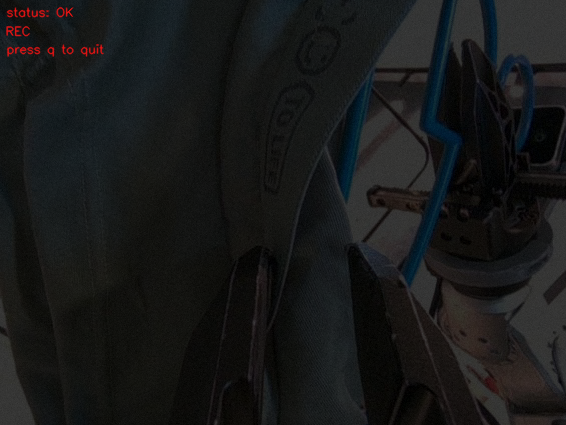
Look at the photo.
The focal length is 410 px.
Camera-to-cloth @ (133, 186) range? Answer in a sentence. The cloth @ (133, 186) lies at roughly 11.1 cm from the camera.
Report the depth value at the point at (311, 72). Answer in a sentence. The point at (311, 72) sits 9.6 cm from the camera.
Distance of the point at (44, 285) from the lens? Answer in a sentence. Along the camera's viewing axis, the point at (44, 285) is 11.6 cm out.
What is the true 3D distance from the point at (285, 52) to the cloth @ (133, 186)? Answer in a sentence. The straight-line distance between the point at (285, 52) and the cloth @ (133, 186) is 5.4 cm.
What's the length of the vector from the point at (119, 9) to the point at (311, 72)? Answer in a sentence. In the real scene, the point at (119, 9) and the point at (311, 72) are separated by 5.1 cm, point to point.
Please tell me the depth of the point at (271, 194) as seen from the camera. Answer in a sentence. The camera depth at the point at (271, 194) is 10.4 cm.
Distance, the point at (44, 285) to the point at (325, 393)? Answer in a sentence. The Euclidean distance from the point at (44, 285) to the point at (325, 393) measures 8.6 cm.
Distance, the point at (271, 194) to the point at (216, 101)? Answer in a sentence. In the real scene, the point at (271, 194) and the point at (216, 101) are separated by 3.2 cm, point to point.
